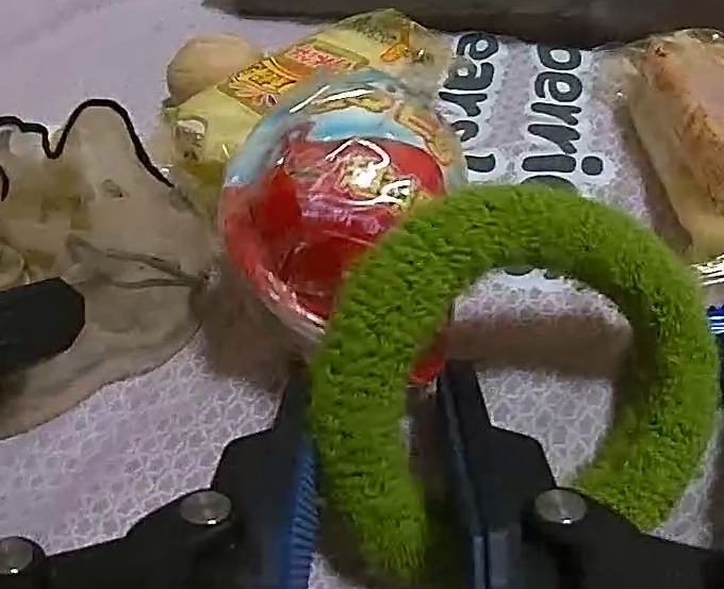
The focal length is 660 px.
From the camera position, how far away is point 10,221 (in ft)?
0.46

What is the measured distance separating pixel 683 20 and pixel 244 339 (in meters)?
0.17

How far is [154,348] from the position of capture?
15.2 cm

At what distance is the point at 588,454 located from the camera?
0.398 ft

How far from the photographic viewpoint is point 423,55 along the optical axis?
0.649 feet

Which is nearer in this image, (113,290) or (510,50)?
(113,290)

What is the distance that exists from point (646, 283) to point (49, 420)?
0.13 metres

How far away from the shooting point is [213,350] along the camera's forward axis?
15.1cm

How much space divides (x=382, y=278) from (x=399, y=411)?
2.0cm

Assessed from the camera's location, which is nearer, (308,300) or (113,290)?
(308,300)

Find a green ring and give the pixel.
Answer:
(515, 354)

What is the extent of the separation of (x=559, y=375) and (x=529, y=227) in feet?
0.15

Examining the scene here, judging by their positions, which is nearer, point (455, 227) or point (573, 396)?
point (455, 227)

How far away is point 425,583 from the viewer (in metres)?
0.10

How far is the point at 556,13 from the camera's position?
209mm

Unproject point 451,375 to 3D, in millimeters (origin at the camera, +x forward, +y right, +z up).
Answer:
(115, 16, -14)

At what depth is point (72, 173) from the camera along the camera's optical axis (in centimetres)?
14.6

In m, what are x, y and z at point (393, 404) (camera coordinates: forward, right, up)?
(0.097, 0.005, -0.016)
